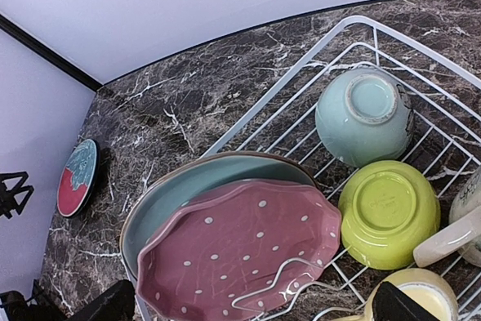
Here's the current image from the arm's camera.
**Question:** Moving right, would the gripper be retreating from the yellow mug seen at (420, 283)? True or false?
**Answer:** false

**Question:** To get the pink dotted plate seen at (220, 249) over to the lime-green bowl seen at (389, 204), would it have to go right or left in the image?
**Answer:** right

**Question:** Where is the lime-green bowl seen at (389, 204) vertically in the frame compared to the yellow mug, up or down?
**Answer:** up

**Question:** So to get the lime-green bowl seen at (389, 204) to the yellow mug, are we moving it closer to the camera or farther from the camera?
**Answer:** closer

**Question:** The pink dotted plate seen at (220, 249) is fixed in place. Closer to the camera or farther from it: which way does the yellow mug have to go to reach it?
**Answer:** farther

